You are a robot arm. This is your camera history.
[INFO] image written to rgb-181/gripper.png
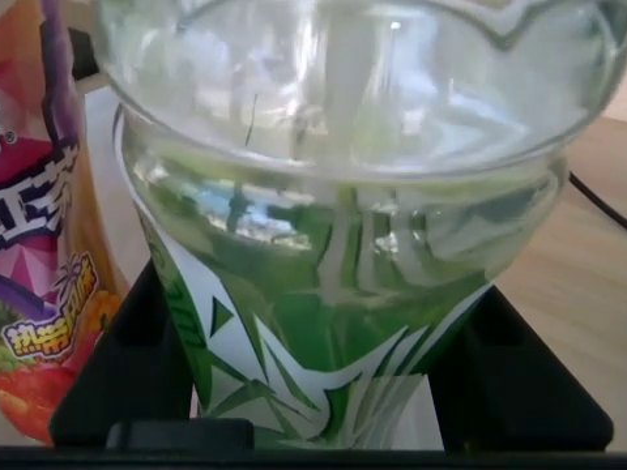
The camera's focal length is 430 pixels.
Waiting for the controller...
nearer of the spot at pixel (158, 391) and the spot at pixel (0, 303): the spot at pixel (158, 391)
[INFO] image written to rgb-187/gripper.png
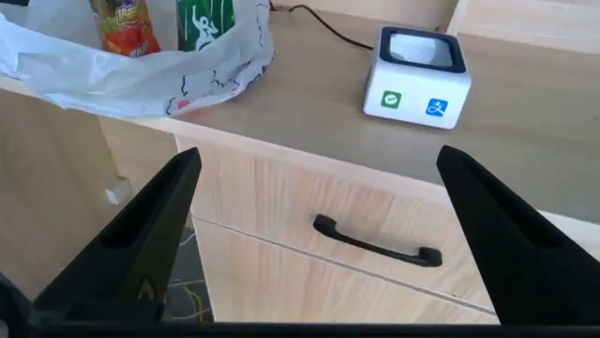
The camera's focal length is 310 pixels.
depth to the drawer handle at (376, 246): 30.4cm
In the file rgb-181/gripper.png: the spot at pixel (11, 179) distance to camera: 8.9cm
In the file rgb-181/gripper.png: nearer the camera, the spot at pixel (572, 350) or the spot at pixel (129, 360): the spot at pixel (129, 360)
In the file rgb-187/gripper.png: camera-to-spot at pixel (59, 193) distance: 101.0cm
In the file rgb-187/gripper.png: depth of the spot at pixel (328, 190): 29.9cm
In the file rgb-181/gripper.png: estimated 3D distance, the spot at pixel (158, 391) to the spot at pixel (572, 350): 22.3cm
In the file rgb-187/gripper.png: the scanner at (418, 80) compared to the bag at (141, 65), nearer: the bag
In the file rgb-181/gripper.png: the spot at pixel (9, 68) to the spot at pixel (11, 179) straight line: 2.4cm
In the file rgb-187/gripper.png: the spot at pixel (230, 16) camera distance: 30.9cm
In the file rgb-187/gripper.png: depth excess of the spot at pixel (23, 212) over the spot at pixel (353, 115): 57.1cm
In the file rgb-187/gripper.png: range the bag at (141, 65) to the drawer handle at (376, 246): 25.9cm
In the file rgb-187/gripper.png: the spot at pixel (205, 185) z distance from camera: 34.7cm
